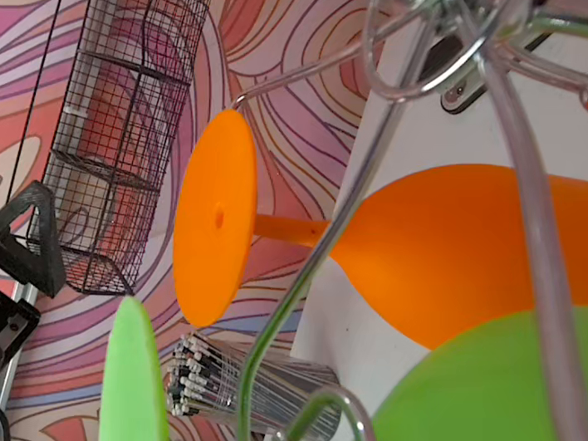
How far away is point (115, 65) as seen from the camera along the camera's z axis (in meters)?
0.673

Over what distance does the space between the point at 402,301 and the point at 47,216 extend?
0.203m

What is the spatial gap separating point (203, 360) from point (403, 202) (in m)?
0.420

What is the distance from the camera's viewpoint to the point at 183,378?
62.4 centimetres

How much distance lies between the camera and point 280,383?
65.4 centimetres

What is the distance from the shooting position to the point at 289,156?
824 mm

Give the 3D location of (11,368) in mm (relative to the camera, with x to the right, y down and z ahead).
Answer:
(-381, 188, 700)

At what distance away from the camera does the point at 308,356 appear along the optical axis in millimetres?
764

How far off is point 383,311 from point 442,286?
2.8 centimetres

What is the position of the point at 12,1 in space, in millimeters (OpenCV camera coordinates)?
(-353, -259, 625)

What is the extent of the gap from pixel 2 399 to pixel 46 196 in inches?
20.68

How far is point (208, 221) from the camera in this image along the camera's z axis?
21.2 cm

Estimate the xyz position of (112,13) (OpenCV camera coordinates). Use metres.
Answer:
(-0.232, -0.248, 0.661)

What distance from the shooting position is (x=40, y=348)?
0.732 metres

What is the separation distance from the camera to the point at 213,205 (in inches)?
8.26

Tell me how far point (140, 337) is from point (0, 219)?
0.252m

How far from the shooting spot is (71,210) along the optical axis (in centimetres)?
68.7
